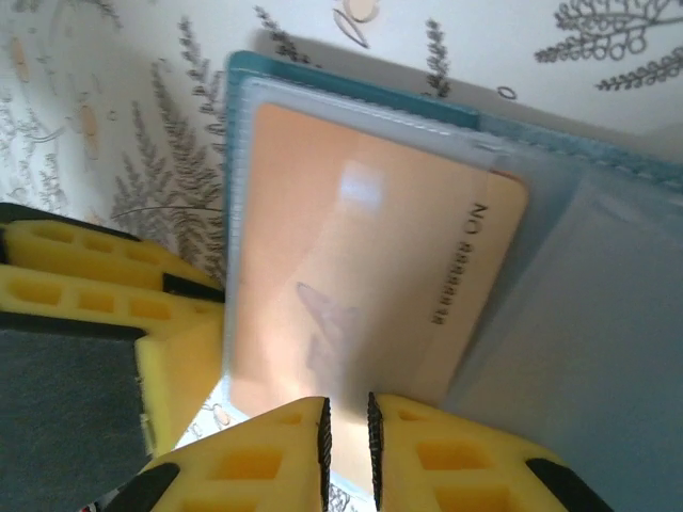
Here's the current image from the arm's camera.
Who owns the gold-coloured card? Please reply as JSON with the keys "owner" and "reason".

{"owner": null, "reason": "The photo doesn't show who the card belongs to, so I can't tell."}

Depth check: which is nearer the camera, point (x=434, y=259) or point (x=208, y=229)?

Point (x=434, y=259)

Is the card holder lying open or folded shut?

It is lying open.

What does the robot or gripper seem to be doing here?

It seems to be handling a card in a clear sleeve, perhaps to pull it out or slide it in.

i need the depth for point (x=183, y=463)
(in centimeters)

6.3 cm

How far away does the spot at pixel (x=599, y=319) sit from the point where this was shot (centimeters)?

6.6 cm

